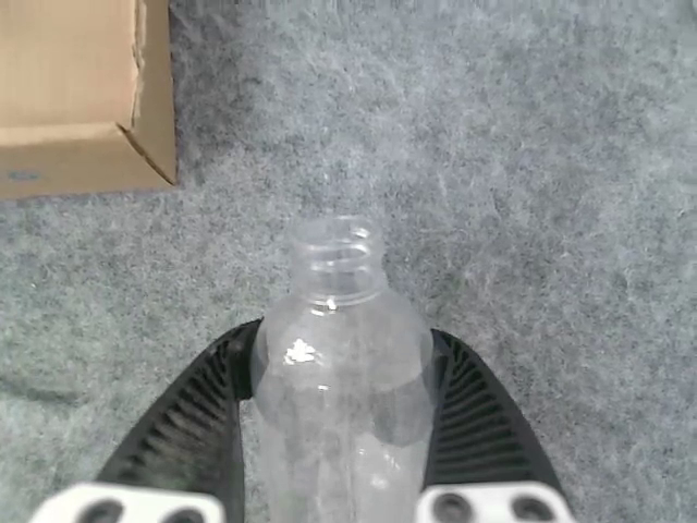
Q: Between the spot at pixel (390,423) and the spot at pixel (439,210), how far is it, in mm? Use a full sentence.
A: The segment joining the spot at pixel (439,210) and the spot at pixel (390,423) has a length of 99 millimetres.
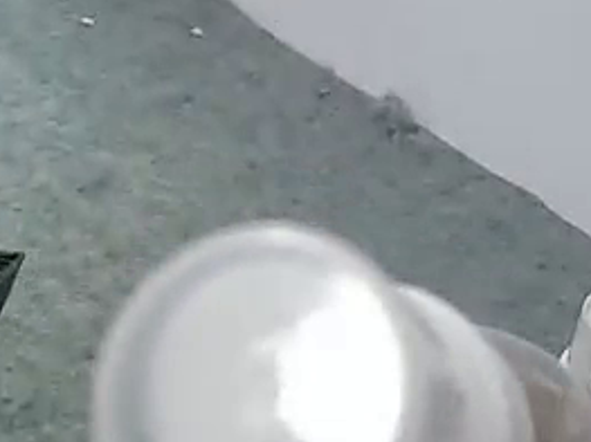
Q: Between the spot at pixel (315,59) and the spot at pixel (383,348), how far is it, in mm? Use a full sentence.
A: The segment joining the spot at pixel (383,348) and the spot at pixel (315,59) has a length of 640 millimetres.
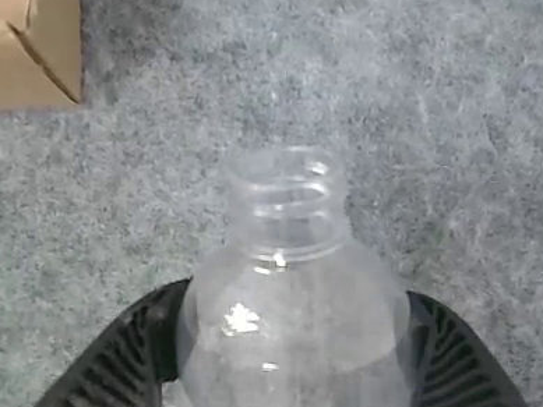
Q: Between the spot at pixel (313,50) and the spot at pixel (175,119), how far is it, in mm? Use a full sentence.
A: The segment joining the spot at pixel (175,119) and the spot at pixel (313,50) has a length of 49 millimetres.
